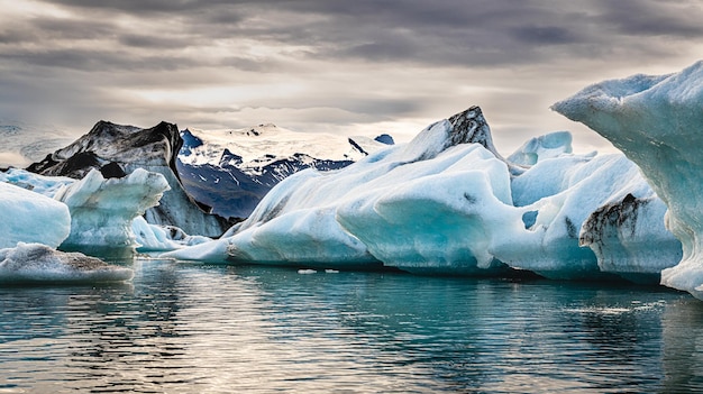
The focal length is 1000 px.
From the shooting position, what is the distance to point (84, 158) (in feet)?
226

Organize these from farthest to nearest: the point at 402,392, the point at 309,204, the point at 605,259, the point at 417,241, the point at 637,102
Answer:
1. the point at 309,204
2. the point at 417,241
3. the point at 605,259
4. the point at 637,102
5. the point at 402,392

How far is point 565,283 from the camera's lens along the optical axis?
22938mm

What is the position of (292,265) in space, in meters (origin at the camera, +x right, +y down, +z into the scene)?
(-1.99, 2.31, 33.66)

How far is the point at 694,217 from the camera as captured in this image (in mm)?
14969

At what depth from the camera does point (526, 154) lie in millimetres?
41188

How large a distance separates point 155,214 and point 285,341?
199 feet

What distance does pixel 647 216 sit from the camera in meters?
18.9

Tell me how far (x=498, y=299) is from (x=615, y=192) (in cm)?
499

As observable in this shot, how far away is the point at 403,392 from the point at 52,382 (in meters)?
3.16

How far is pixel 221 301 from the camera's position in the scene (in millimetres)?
18094

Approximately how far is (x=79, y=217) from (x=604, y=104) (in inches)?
1153

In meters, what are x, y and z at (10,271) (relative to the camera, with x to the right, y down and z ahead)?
(-6.78, 1.48, 19.88)

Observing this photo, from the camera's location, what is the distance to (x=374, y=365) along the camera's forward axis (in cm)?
1004

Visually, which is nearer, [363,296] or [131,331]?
[131,331]

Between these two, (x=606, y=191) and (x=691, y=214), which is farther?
(x=606, y=191)

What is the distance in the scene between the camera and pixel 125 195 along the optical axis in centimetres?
3912

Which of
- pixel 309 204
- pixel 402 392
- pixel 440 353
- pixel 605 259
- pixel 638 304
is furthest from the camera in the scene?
pixel 309 204

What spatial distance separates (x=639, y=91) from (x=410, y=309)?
497cm

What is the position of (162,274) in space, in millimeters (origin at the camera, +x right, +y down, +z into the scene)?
(-5314, 2176, 28047)

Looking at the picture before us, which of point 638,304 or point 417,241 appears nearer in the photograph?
point 638,304

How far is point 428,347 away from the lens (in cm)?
1151

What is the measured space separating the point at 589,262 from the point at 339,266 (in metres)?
10.7
